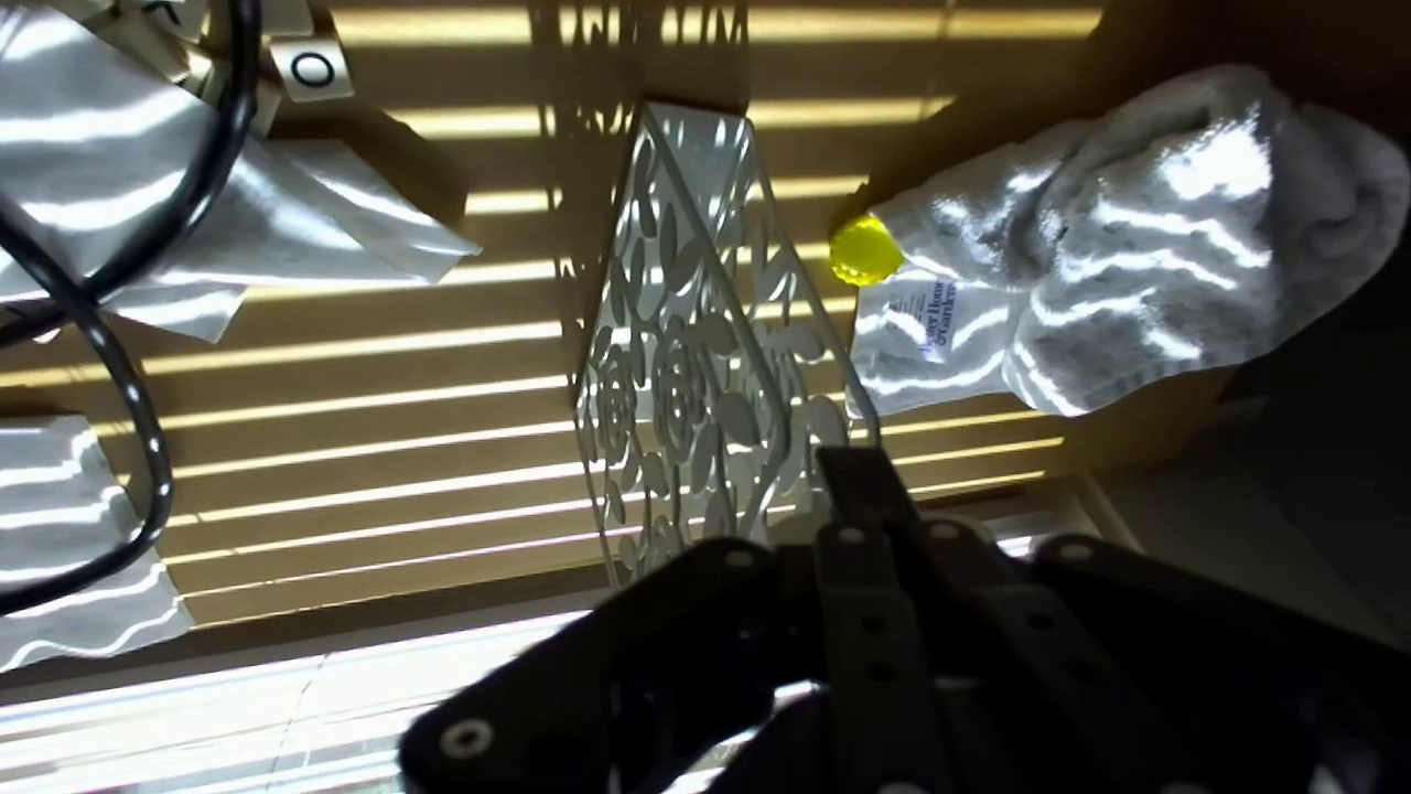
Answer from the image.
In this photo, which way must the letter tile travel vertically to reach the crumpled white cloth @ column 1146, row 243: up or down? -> down
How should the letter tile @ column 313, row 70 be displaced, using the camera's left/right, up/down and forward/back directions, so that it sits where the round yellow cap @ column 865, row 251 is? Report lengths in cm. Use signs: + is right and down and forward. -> [18.5, 3.7, 9.7]
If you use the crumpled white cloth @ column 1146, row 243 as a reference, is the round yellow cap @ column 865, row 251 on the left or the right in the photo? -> left
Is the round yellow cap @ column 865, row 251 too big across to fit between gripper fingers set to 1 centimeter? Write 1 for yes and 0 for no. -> 1
